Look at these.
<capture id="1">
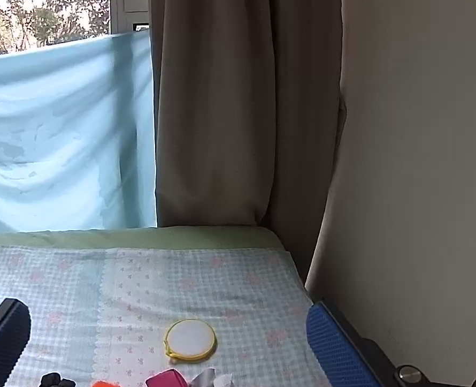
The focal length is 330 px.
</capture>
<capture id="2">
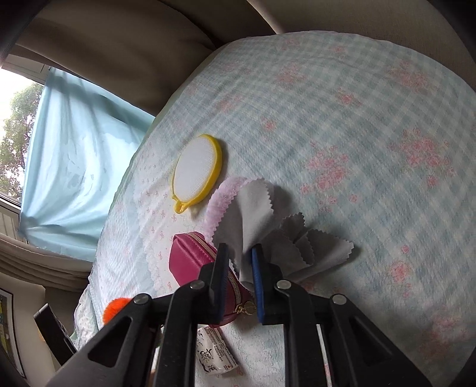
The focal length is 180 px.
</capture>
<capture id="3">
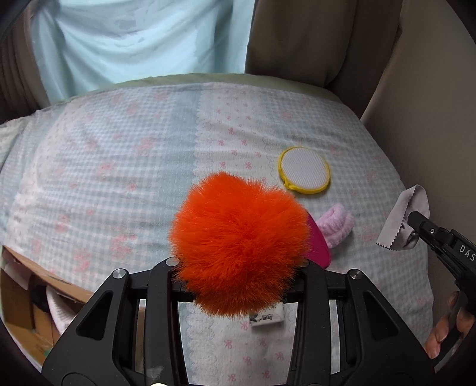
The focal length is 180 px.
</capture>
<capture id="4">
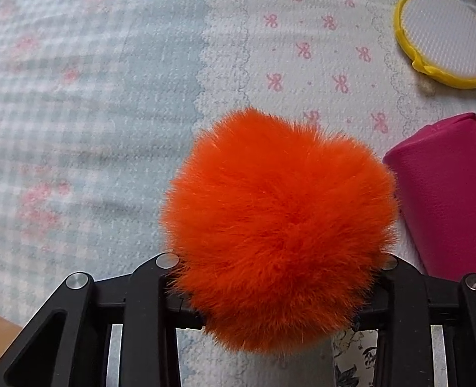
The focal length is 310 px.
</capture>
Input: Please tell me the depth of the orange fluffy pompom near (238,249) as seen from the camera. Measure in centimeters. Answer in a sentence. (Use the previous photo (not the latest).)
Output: The distance between the lens and the orange fluffy pompom near (238,249) is 6.4cm.
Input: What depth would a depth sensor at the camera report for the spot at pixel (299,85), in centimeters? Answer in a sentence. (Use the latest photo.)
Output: The distance from the camera to the spot at pixel (299,85) is 20.4cm.
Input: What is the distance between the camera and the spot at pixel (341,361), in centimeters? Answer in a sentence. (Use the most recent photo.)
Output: The camera sees the spot at pixel (341,361) at a depth of 14.2cm.
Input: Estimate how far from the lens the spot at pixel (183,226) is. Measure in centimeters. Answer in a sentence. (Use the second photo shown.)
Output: The camera is separated from the spot at pixel (183,226) by 27.9cm.
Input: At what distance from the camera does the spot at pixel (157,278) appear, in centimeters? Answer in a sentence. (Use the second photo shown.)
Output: The spot at pixel (157,278) lies at roughly 30.3cm from the camera.
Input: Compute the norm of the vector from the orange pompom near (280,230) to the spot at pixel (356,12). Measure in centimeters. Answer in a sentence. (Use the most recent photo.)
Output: The Euclidean distance from the orange pompom near (280,230) to the spot at pixel (356,12) measures 23.6cm.
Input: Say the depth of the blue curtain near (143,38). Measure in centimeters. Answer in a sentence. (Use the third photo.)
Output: The picture puts the blue curtain near (143,38) at a depth of 55.7cm.
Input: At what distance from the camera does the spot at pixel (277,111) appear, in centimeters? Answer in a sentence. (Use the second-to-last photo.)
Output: The z-distance from the camera to the spot at pixel (277,111) is 45.6cm.
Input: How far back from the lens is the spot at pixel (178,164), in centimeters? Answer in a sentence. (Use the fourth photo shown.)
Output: In camera coordinates, the spot at pixel (178,164) has a depth of 19.7cm.
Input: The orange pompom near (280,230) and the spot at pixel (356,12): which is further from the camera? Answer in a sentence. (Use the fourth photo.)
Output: In terms of distance to the camera, between the orange pompom near (280,230) and the spot at pixel (356,12) the larger belongs to the spot at pixel (356,12).
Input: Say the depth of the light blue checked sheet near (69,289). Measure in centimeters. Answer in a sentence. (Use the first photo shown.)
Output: The depth at the light blue checked sheet near (69,289) is 75.0cm.
